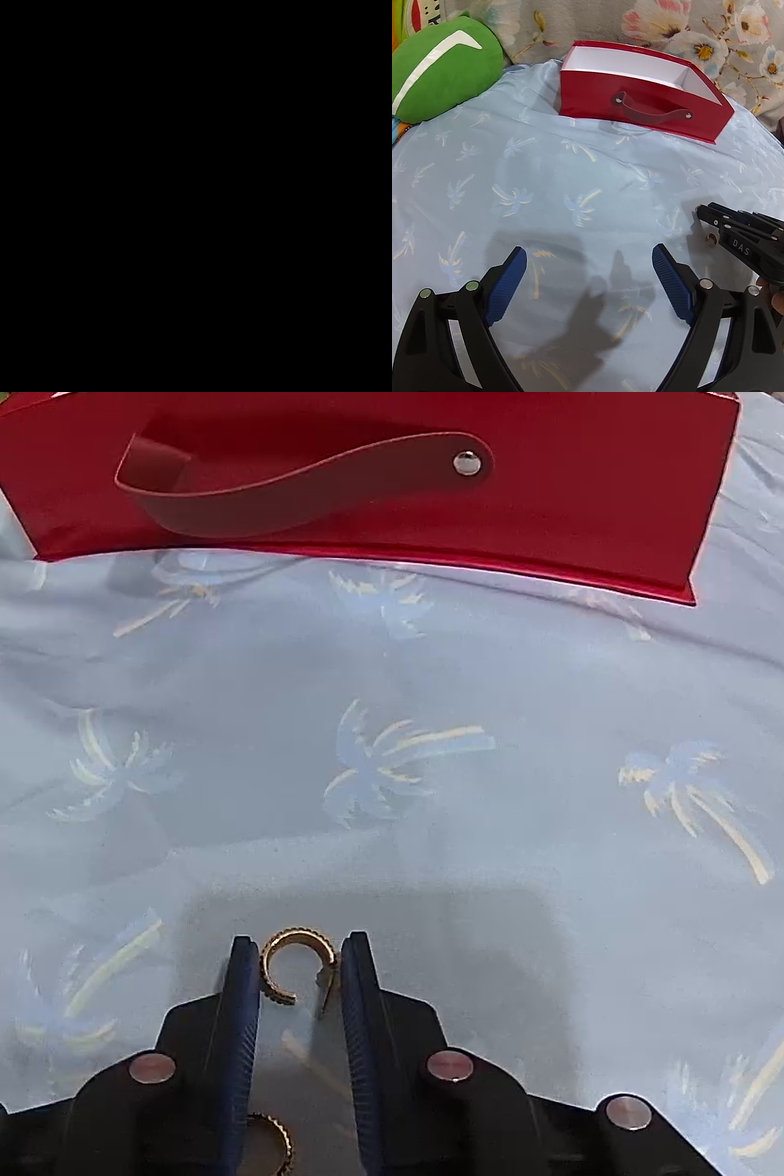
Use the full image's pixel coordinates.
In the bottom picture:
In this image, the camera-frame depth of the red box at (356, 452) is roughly 17.9 cm.
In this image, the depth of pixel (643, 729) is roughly 17.3 cm.
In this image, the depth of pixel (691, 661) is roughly 19.3 cm.
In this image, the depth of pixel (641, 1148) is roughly 6.1 cm.
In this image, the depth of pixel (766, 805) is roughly 15.6 cm.
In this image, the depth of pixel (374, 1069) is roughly 8.0 cm.
